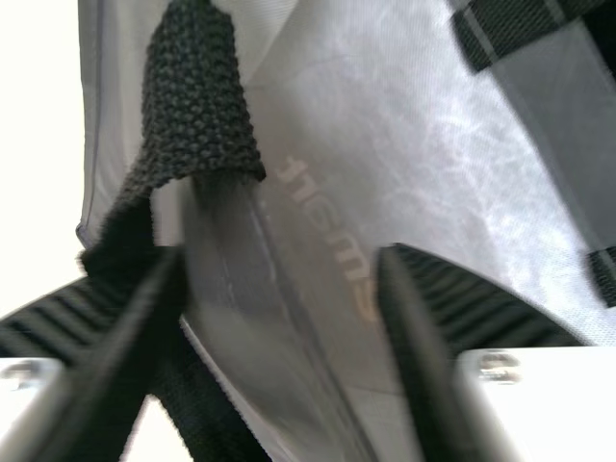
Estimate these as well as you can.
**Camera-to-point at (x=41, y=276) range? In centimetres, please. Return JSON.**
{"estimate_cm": 36.8}

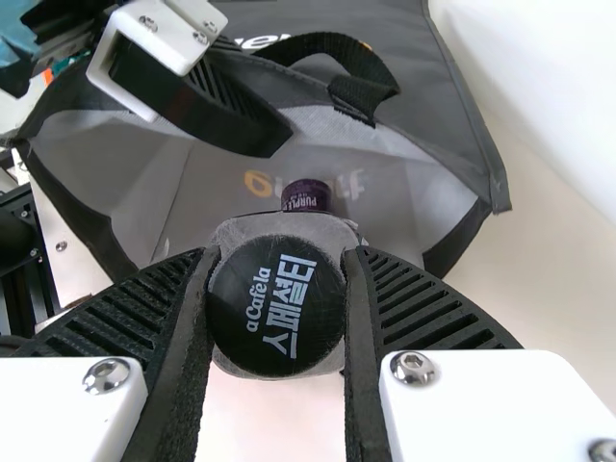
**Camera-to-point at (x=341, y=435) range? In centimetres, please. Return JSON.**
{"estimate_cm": 36.1}

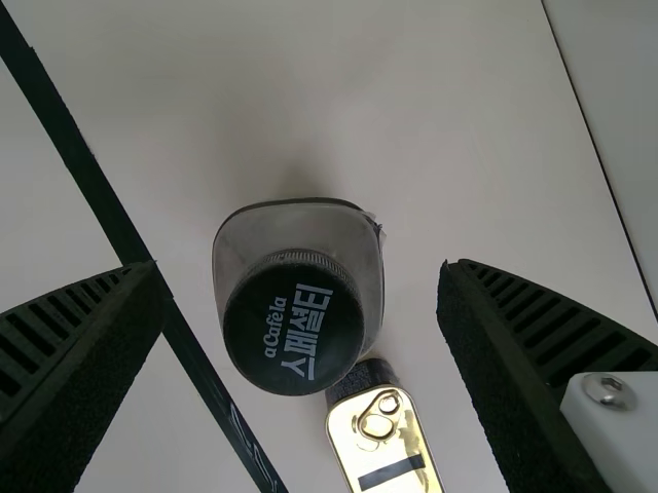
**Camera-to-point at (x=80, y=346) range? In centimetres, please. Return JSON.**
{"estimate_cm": 7.8}

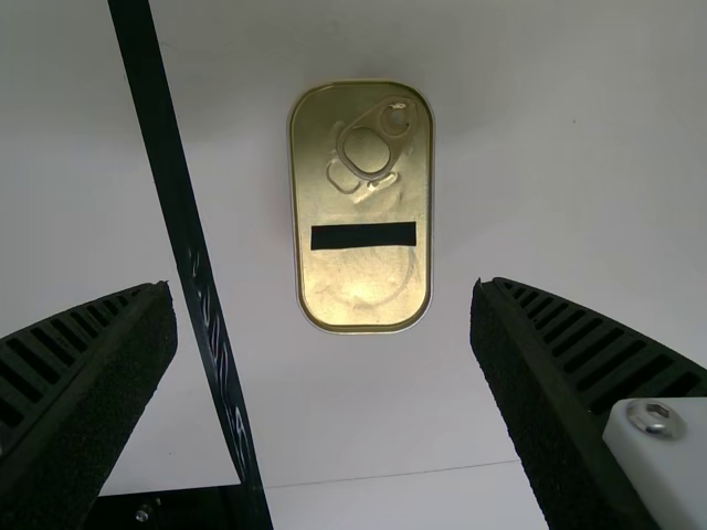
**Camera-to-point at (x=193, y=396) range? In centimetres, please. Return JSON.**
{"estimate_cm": 25.1}

